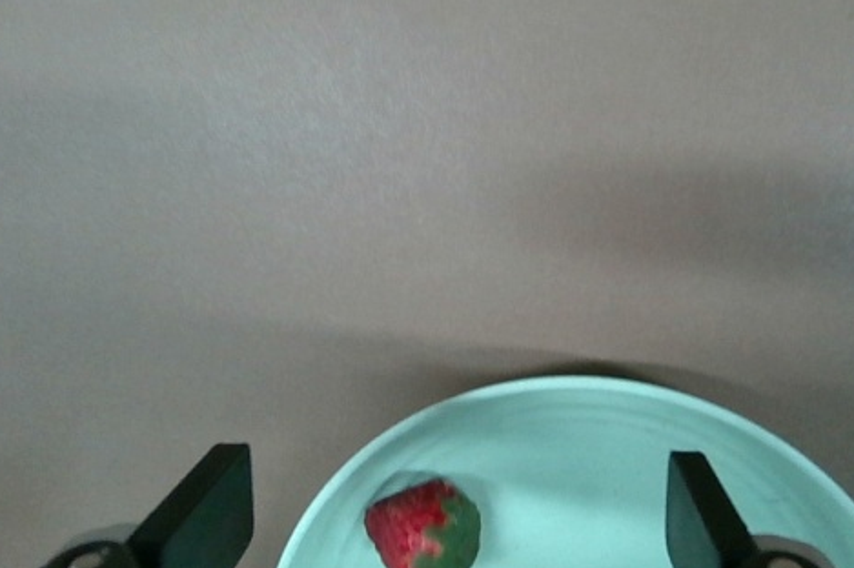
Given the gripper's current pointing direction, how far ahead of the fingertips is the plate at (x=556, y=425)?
Around 5.6 centimeters to go.
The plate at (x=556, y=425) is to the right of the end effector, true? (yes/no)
yes
